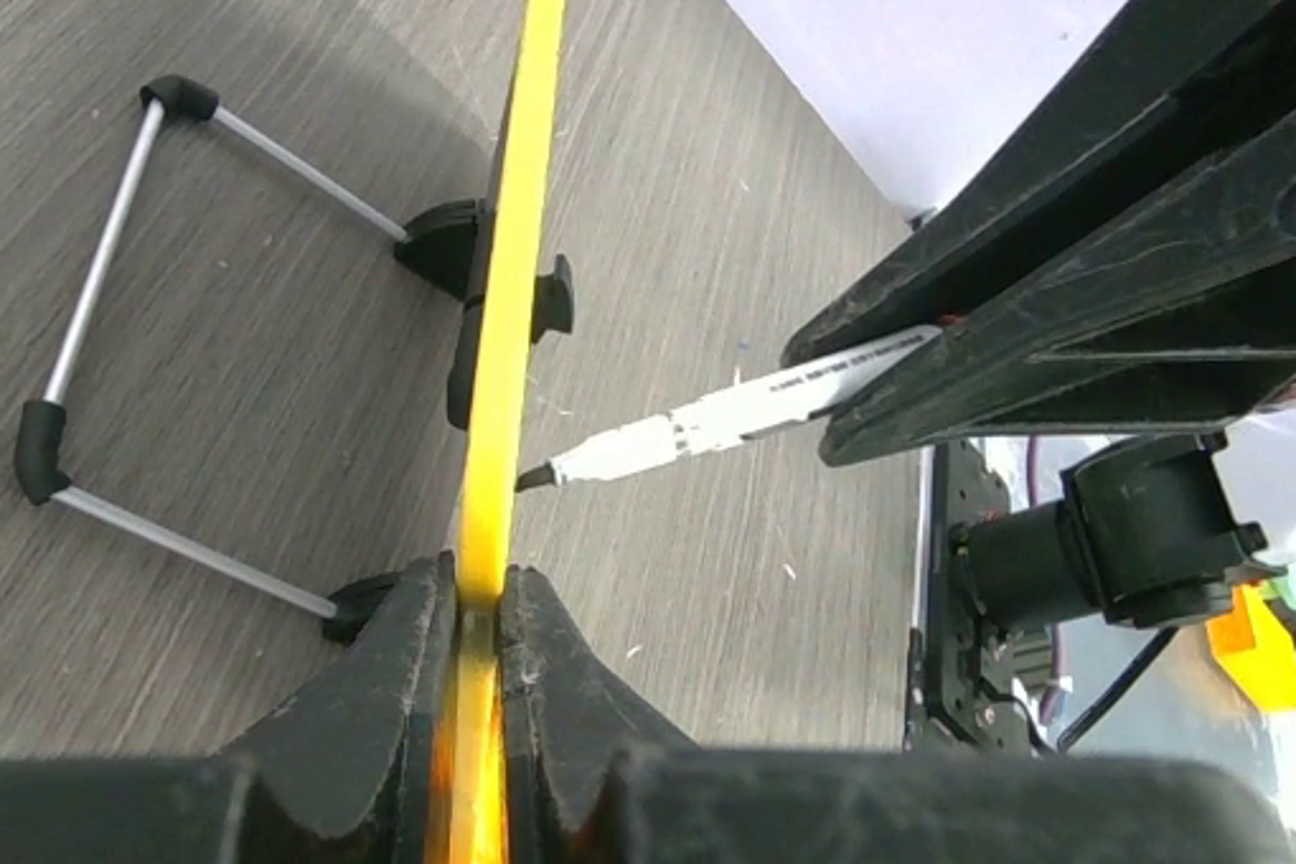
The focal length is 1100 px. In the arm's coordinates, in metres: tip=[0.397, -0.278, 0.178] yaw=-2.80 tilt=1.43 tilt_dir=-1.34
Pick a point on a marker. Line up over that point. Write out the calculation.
Marker: pixel (786, 397)
Going straight down, the gripper lands at: (53, 789)
Error right in the picture ≈ 0.053 m
Error up in the picture ≈ 0.043 m
Picture right, in the arm's axes = (cos(yaw), sin(yaw)) = (cos(-2.80), sin(-2.80)) = (-0.942, -0.335)
Picture up, in the arm's axes = (-sin(yaw), cos(yaw)) = (0.335, -0.942)
Move = error right · picture right + error up · picture up = 0.053 · (-0.942, -0.335) + 0.043 · (0.335, -0.942) = (-0.036, -0.058) m
Goal = tip + move = (0.397, -0.278) + (-0.036, -0.058) = (0.361, -0.336) m
Distance to move = √((-0.036)² + (-0.058)²) = 0.068 m
Lined up before moving (within 0.02 m)? 0.068 ≥ 0.02, so no
